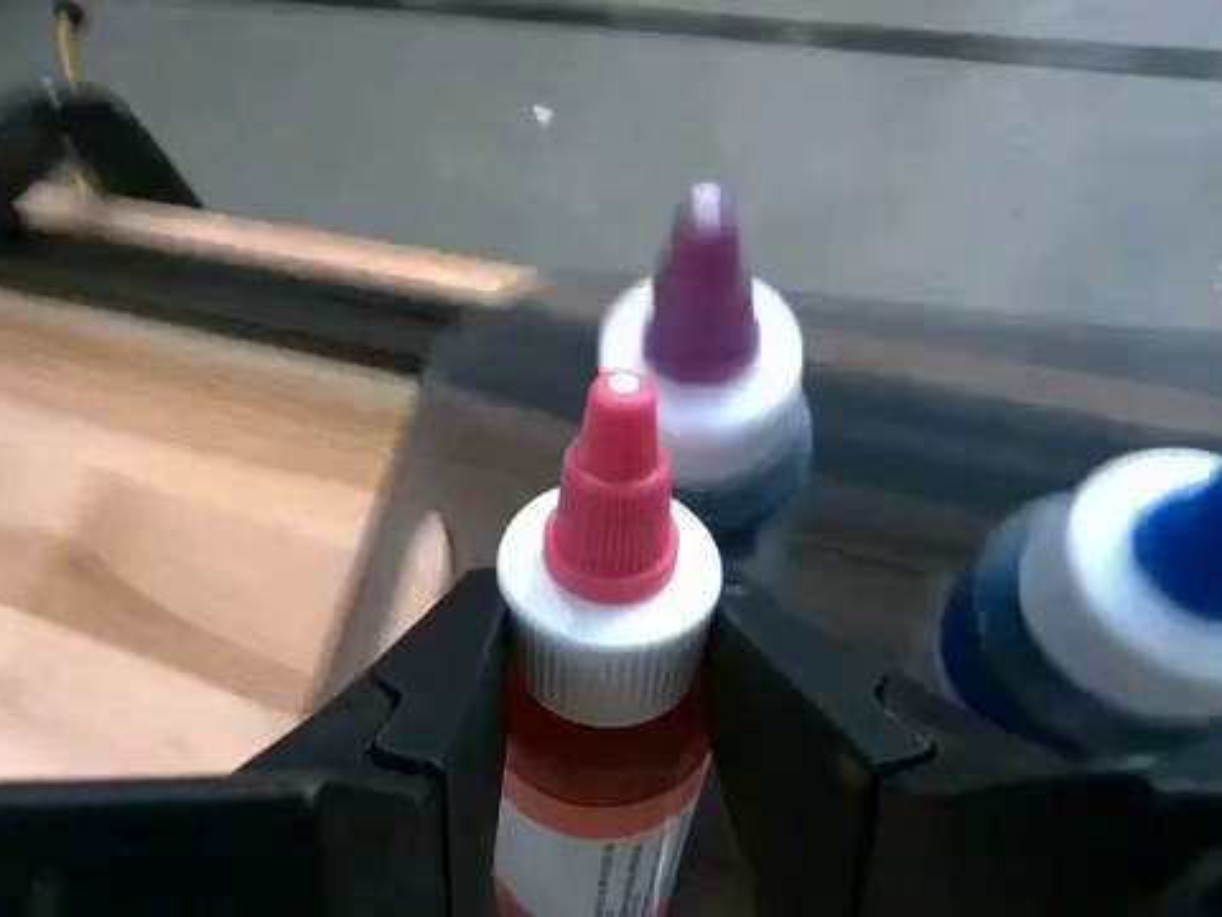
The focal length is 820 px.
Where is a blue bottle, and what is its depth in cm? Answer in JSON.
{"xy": [1136, 632], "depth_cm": 8.6}
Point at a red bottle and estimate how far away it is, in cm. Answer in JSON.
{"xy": [609, 556], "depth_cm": 8.8}
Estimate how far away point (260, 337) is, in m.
0.249
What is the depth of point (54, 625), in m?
0.218
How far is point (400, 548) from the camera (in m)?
0.212
